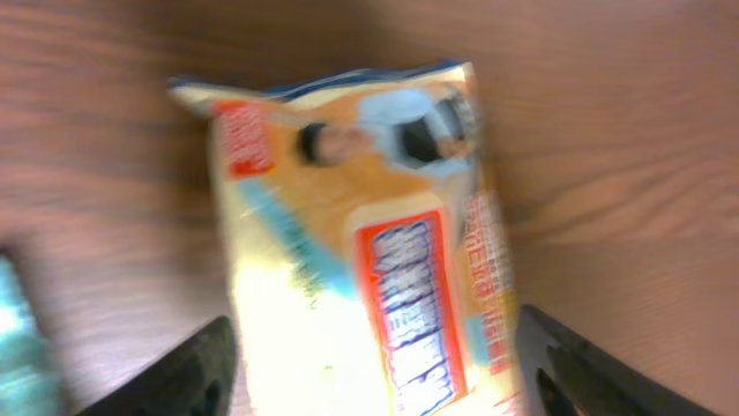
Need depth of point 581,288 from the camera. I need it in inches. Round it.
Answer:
It's roughly 9 inches from the lens.
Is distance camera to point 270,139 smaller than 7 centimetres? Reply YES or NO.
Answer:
NO
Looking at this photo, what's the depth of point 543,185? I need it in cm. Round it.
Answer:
The depth is 23 centimetres.
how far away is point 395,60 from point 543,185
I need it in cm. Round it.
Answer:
That's roughly 12 centimetres.
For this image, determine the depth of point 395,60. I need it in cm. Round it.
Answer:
It's 19 centimetres away.
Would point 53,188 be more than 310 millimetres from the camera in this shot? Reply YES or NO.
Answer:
NO
